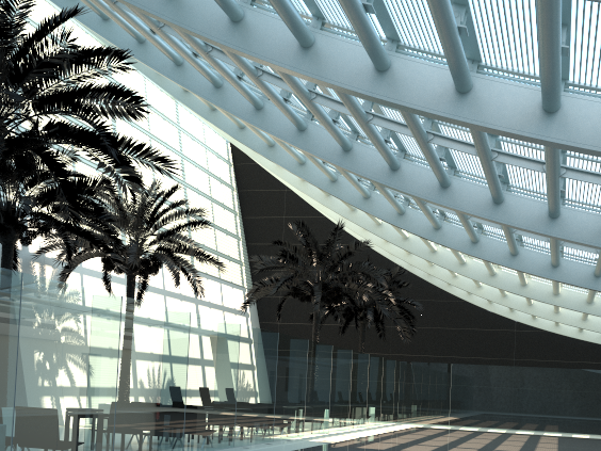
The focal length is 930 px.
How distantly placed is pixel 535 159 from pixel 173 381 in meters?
7.22

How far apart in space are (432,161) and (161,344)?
5.43 meters

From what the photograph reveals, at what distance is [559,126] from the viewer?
33.5 ft

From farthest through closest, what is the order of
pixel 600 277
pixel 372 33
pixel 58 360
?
pixel 600 277 > pixel 58 360 > pixel 372 33

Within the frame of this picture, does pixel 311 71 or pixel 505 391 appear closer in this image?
pixel 311 71

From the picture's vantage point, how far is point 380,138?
49.6 feet

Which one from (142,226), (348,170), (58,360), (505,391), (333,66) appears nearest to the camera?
(333,66)

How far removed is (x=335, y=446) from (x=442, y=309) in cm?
1943

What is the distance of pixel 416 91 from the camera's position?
10.7 m

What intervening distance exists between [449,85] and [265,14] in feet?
7.79

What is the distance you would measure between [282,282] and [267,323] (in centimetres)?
1415

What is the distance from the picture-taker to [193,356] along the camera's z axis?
17150 mm

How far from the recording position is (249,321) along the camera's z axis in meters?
41.8

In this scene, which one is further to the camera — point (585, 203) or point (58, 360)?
point (585, 203)

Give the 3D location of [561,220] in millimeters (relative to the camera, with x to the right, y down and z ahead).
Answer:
(4366, -58, 15993)

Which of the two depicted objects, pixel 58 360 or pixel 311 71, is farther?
pixel 58 360

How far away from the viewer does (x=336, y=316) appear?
3254 cm

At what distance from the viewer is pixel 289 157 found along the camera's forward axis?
945 inches

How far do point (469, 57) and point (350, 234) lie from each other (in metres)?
32.2

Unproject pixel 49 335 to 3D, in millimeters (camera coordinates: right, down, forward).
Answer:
(-3366, 1463, 12243)

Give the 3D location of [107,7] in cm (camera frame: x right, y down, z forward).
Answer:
(-348, -386, 1717)

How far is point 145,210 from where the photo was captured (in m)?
25.2

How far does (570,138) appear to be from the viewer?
10.2 meters
